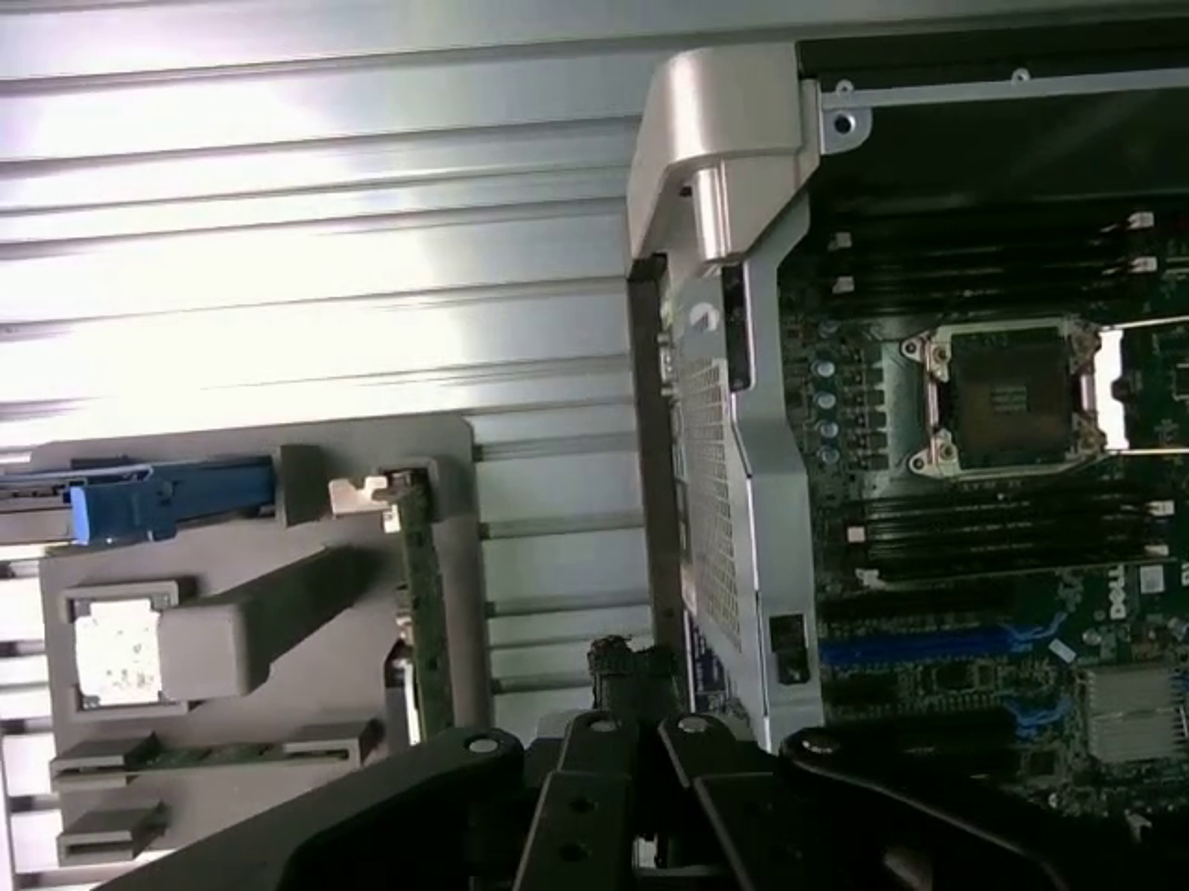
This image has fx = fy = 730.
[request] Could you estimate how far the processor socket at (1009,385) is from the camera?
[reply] 351 mm, roughly.
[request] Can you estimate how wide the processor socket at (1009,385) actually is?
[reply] About 82 mm across.
